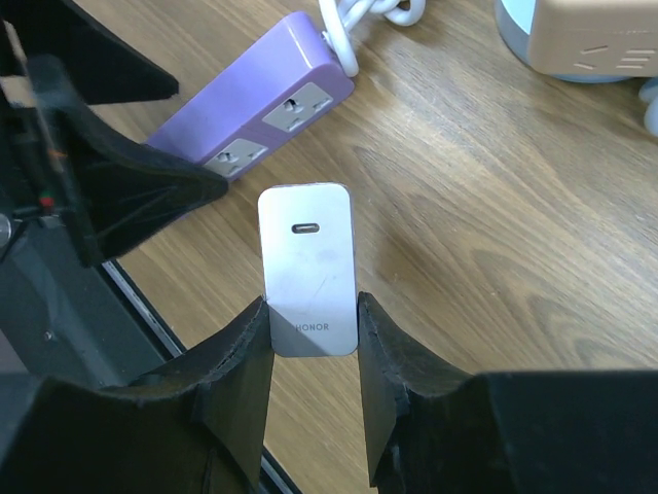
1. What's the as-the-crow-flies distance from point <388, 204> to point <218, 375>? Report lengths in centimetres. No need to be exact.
17 centimetres
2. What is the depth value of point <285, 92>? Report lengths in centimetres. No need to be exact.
20 centimetres
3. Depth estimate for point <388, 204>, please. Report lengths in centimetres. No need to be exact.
23 centimetres
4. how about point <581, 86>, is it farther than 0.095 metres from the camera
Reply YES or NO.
YES
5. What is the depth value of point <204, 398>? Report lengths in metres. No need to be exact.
0.07 metres
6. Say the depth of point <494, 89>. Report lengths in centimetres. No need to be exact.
21 centimetres
